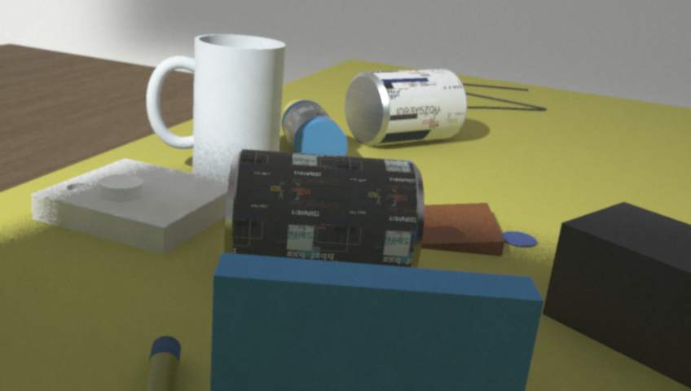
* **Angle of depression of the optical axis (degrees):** 20°
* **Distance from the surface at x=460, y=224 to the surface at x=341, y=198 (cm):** 15 cm
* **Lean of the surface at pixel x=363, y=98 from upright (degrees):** 0°
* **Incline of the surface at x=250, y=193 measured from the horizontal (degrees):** 52°
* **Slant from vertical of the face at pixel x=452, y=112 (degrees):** 3°
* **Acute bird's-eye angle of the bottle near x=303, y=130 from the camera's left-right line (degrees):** 76°
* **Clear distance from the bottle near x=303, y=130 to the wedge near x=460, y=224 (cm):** 9 cm
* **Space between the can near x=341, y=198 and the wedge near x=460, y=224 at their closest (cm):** 2 cm
